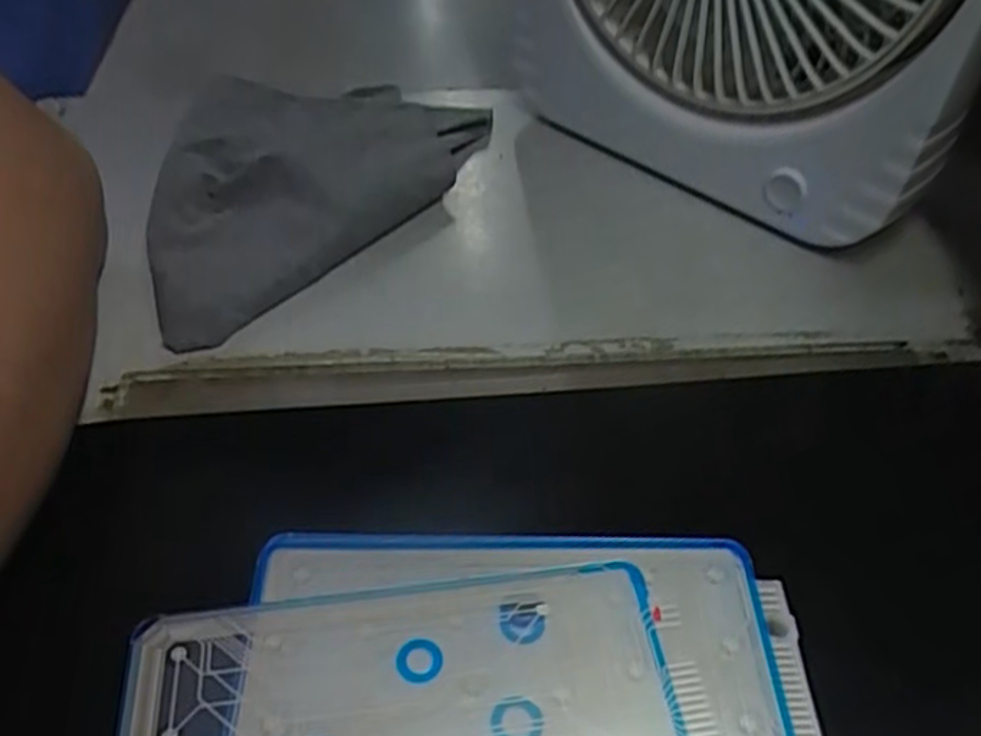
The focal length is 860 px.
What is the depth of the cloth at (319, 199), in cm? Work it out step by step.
Endpoints: (160, 333), (492, 112)
True size ≈ 16.9 cm
Size in the image = √((492 − 160)² + (333 − 112)²) = 399 px
Depth = focal length × true size ÷ size in the image = 860 × 16.9 ÷ 399 = 36.4 cm
